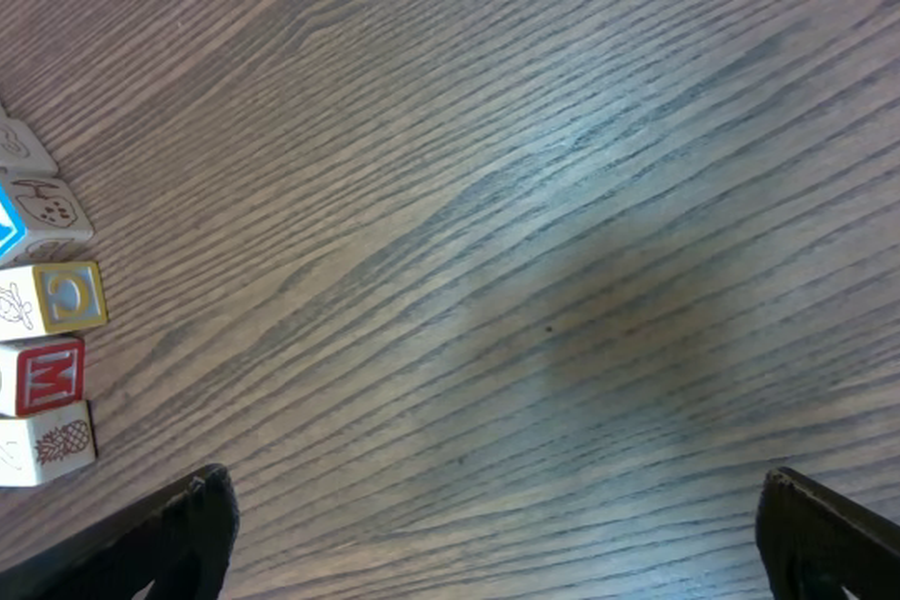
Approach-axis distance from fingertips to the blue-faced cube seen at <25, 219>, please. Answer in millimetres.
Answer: 140 millimetres
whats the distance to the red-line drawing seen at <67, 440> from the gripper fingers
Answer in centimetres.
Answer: 25 centimetres
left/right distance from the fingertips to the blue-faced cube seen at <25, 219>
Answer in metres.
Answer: left: 0.19 metres
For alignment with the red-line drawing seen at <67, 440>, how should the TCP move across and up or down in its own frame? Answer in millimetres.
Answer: left: 197 millimetres; down: 92 millimetres
